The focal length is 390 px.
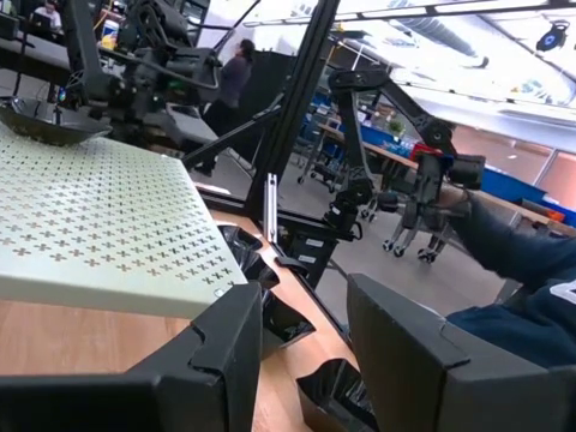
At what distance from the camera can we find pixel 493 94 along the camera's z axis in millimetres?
5045

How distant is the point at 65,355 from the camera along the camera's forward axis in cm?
30.4

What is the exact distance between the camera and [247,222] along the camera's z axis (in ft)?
2.709

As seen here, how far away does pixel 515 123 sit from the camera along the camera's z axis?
511.3 centimetres

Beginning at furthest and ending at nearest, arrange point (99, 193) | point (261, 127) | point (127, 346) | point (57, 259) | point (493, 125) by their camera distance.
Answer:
point (493, 125) → point (261, 127) → point (127, 346) → point (99, 193) → point (57, 259)

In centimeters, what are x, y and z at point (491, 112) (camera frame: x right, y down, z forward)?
(262.9, -134.7, 518.8)

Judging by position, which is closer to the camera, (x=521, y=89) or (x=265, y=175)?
(x=265, y=175)

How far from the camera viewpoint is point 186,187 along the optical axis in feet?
1.279

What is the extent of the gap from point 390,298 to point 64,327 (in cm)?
34.2

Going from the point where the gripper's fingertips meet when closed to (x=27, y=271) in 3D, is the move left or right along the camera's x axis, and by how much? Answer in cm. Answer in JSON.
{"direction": "left", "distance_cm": 12.2}

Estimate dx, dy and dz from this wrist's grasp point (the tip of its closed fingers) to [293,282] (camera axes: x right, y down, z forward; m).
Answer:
(0.004, 0.087, 0.519)

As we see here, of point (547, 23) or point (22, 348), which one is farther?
point (547, 23)

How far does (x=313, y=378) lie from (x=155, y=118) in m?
0.398

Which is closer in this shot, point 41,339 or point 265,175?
point 41,339

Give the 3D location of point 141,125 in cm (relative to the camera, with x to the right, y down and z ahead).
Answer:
(-20.6, -12.7, 53.2)

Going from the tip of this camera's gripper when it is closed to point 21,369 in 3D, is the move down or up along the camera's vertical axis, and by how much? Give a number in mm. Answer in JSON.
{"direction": "down", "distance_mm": 95}

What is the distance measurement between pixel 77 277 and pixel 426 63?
5.586 meters

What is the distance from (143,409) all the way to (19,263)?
0.578ft

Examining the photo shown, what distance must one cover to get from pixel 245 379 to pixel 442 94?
19.025 ft

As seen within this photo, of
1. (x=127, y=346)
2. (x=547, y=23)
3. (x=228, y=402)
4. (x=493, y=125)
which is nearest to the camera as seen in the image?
(x=228, y=402)

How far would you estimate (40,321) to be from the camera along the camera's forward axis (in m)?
0.330

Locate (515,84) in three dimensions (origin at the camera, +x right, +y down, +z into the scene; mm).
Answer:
(2817, -1633, 4982)

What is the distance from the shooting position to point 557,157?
4.967m

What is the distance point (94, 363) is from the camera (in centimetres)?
31.0

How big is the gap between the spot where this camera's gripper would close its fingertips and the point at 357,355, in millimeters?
23

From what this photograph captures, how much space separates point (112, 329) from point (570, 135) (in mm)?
5914

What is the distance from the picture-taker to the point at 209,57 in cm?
55.0
